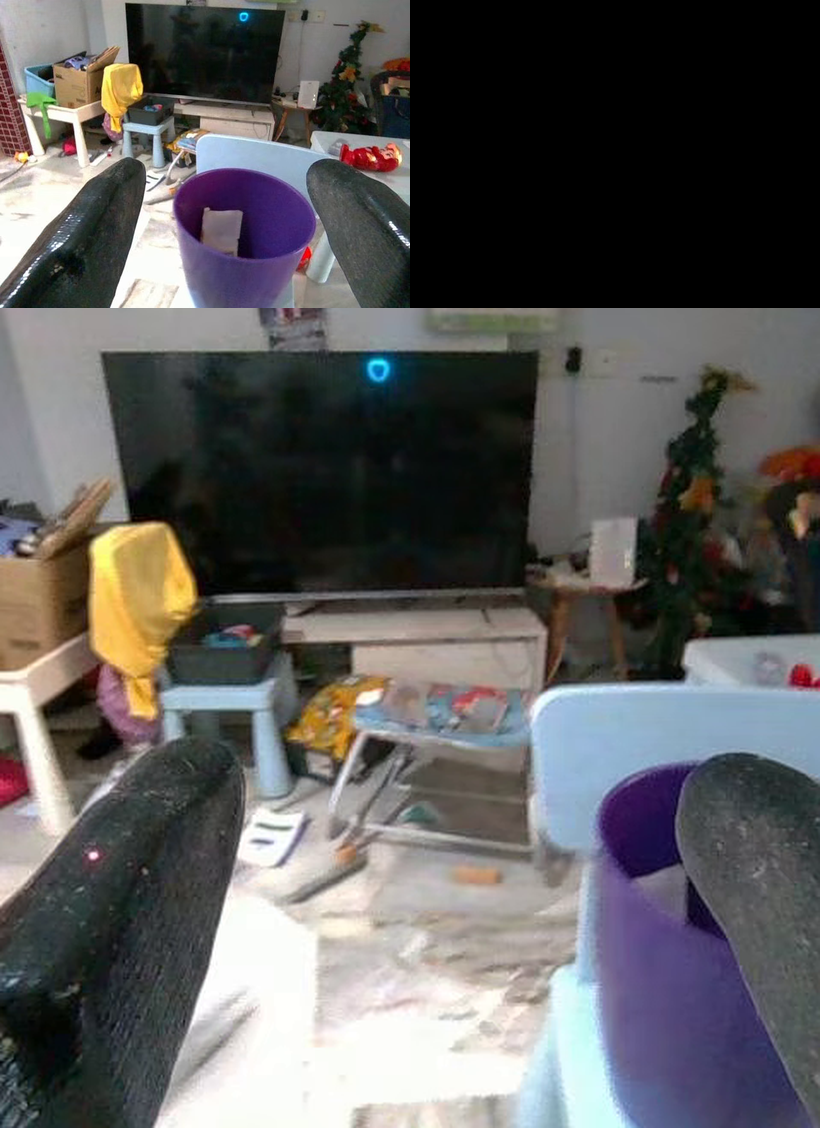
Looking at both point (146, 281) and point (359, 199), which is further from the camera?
point (146, 281)

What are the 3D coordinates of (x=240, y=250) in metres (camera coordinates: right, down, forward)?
(0.099, 0.266, 0.699)

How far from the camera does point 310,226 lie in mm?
497

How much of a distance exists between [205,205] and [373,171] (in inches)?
25.75

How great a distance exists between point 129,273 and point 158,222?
0.308 metres

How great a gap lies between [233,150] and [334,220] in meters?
0.616

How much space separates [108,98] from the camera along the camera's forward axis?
160.5cm

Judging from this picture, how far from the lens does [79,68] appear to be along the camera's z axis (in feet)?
5.387

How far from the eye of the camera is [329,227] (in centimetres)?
8.9

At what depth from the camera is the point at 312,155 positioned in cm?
64.3

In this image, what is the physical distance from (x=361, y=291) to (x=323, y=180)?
34 mm

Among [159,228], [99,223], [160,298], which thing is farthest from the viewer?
[159,228]

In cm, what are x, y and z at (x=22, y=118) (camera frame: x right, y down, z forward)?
(-122.9, -22.4, 174.7)

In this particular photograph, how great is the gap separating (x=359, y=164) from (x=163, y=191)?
40.23 inches

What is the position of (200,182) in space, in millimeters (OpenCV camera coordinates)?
(-10, 71, 596)

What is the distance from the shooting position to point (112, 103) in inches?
63.75

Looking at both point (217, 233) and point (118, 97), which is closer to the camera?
point (217, 233)

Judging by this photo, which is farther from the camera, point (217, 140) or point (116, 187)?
point (217, 140)

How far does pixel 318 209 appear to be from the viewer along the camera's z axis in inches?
3.91

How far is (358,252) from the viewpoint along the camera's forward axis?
71 millimetres

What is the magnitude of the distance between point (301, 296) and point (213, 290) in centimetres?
67.4

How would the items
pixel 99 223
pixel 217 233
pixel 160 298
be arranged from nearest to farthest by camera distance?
1. pixel 99 223
2. pixel 217 233
3. pixel 160 298

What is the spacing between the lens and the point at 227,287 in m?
0.439
